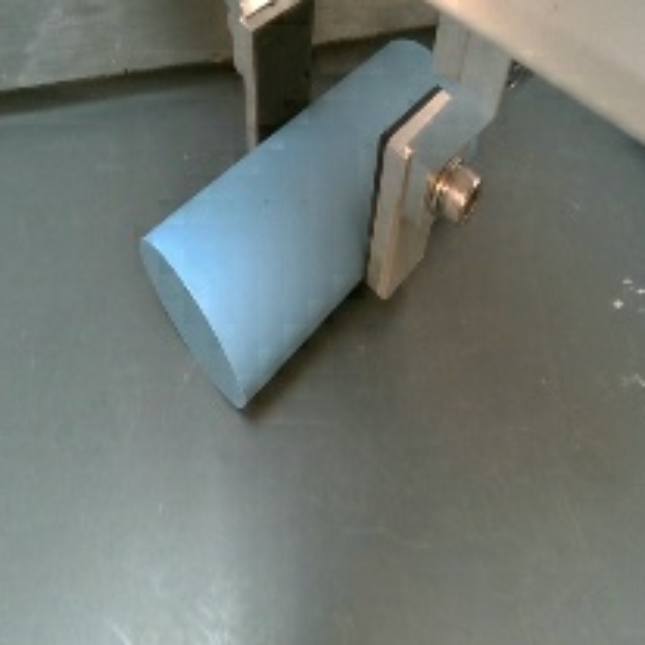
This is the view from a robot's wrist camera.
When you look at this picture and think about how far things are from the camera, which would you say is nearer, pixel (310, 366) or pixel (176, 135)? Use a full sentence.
Out of pixel (310, 366) and pixel (176, 135), closest to the camera is pixel (310, 366).
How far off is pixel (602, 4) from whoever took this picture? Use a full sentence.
From the look of it, pixel (602, 4) is 5.4 cm from the camera.
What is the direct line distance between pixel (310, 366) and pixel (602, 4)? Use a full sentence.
Taking depth into account, pixel (310, 366) and pixel (602, 4) are 9.7 cm apart.
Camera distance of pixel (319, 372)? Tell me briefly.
Pixel (319, 372) is at a depth of 13.7 cm.
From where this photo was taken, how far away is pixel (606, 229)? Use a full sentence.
Seen from the camera, pixel (606, 229) lies at a depth of 16.7 cm.
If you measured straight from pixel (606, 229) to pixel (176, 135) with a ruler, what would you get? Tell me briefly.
The estimated distance from pixel (176, 135) to pixel (606, 229) is 15.2 cm.
